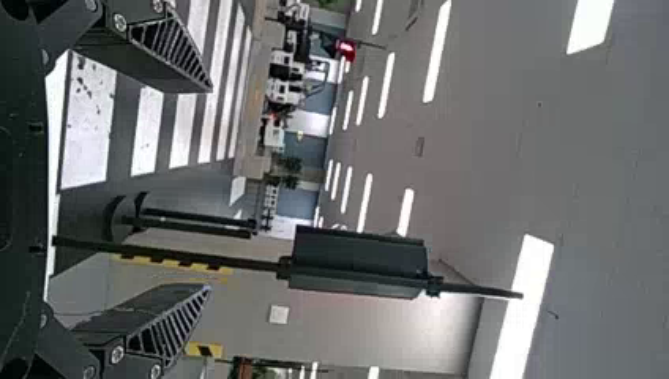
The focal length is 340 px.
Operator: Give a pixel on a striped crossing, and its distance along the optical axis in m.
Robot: (89, 125), 1.77 m
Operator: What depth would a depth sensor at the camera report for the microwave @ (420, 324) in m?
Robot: I can't answer that: there isn't a microwave in the photo.
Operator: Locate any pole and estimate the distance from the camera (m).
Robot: (358, 262), 1.73 m
